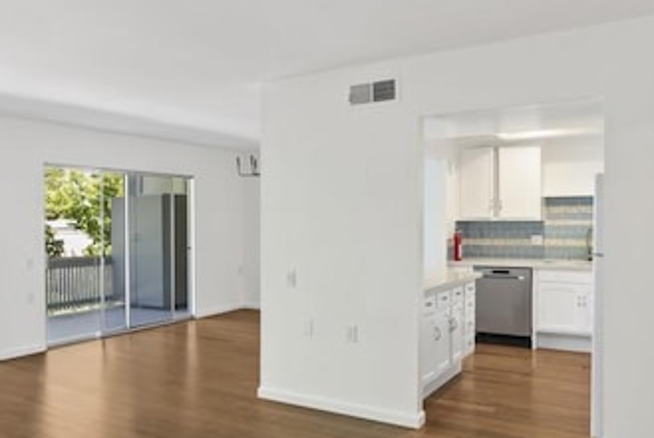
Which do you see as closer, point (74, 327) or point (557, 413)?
point (557, 413)

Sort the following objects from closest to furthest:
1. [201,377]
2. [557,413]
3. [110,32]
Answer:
[110,32] → [557,413] → [201,377]

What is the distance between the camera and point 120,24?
3545 millimetres

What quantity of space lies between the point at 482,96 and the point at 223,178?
6.25m

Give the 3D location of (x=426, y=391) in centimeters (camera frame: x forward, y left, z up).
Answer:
(496, -81, -144)

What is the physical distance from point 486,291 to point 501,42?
384cm

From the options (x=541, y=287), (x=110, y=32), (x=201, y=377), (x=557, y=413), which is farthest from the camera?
(x=541, y=287)

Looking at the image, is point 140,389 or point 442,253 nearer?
point 140,389

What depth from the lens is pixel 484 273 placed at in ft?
24.0

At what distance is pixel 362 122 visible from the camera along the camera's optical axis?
15.0 feet

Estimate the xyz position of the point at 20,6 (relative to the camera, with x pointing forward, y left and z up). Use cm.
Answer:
(320, 173, 119)

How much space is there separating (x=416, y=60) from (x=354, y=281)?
170 centimetres

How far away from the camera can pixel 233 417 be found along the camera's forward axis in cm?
448

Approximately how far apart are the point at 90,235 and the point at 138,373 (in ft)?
8.03

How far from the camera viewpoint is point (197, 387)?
5316mm

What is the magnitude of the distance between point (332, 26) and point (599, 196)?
79.2 inches

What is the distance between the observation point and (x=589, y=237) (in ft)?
24.5

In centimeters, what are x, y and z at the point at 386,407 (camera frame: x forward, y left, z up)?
(447, -43, -143)

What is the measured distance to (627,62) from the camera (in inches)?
146

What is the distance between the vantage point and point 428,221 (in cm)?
629

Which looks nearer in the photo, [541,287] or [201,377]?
[201,377]

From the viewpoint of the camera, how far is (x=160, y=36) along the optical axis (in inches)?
149

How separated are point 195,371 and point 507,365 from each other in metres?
3.24
